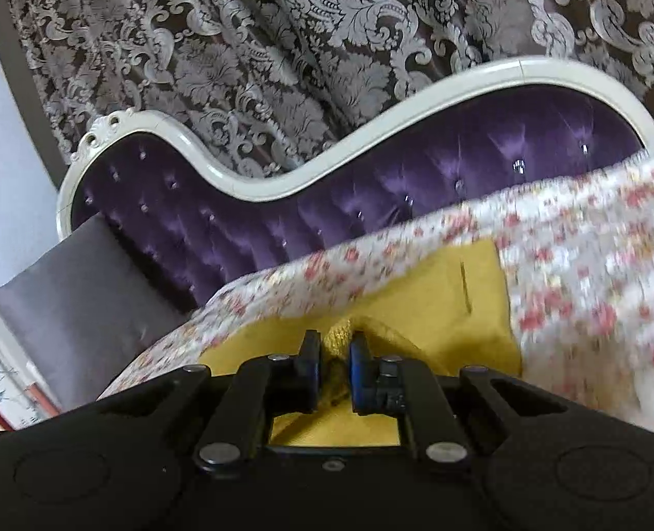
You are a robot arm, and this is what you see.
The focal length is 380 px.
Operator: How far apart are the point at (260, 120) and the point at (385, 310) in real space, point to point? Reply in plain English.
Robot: The point at (385, 310) lies at a distance from the point at (260, 120) of about 51.6 centimetres.
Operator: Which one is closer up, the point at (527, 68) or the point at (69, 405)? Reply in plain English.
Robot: Of the point at (527, 68) and the point at (69, 405), the one in front from the camera's view is the point at (527, 68).
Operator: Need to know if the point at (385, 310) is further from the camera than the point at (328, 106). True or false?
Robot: False.
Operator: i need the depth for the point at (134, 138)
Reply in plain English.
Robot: In this image, the depth of the point at (134, 138) is roughly 84.9 centimetres.
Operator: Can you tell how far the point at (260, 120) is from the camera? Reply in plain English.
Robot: In camera coordinates, the point at (260, 120) has a depth of 74.3 centimetres.
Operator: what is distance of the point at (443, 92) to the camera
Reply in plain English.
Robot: The depth at the point at (443, 92) is 51.1 centimetres.
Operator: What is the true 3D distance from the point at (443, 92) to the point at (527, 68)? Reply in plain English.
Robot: As the crow flies, the point at (443, 92) to the point at (527, 68) is 13.4 centimetres.
